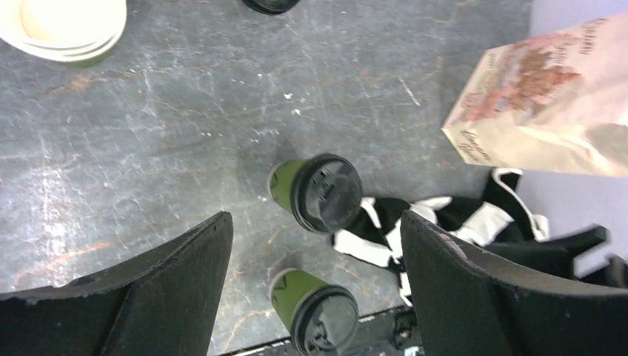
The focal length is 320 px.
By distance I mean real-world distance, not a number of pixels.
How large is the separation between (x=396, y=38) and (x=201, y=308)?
523 mm

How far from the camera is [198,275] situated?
10.7 cm

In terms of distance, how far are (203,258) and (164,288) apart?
0.089 feet

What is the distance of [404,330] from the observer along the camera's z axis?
595mm

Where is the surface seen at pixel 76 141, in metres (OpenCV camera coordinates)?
(-0.246, -0.038, 0.322)

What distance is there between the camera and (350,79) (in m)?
0.485

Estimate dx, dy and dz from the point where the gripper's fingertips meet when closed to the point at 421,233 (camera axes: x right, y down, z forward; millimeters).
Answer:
(39, 1, -31)

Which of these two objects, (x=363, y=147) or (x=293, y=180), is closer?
(x=293, y=180)

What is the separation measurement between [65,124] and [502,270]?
38.8 centimetres

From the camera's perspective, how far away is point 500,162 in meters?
0.579

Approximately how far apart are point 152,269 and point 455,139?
611 mm

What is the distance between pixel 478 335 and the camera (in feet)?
0.251

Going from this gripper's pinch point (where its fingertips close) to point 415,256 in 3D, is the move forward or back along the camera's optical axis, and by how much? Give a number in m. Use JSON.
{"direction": "back", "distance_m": 0.026}

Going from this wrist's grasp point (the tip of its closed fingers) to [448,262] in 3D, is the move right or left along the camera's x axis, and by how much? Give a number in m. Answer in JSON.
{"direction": "right", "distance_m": 0.040}

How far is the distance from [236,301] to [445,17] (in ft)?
1.933

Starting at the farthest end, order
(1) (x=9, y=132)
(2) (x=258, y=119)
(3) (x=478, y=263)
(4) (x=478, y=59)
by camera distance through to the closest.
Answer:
(4) (x=478, y=59) → (2) (x=258, y=119) → (1) (x=9, y=132) → (3) (x=478, y=263)

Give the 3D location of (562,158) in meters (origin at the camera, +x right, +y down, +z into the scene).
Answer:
(0.372, -0.032, 0.485)

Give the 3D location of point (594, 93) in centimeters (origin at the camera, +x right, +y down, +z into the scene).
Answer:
(36.9, -11.4, 42.5)

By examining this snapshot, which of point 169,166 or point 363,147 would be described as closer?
point 169,166

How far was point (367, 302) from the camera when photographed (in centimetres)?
55.4

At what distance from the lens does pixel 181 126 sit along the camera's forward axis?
1.216 feet

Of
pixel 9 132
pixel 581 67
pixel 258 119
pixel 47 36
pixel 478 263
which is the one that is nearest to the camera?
pixel 478 263

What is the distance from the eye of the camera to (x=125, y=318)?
67 millimetres

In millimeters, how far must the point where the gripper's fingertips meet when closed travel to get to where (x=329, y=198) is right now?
195

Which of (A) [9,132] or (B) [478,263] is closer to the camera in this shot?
(B) [478,263]

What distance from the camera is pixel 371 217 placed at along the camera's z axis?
0.497m

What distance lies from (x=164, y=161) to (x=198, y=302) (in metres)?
0.299
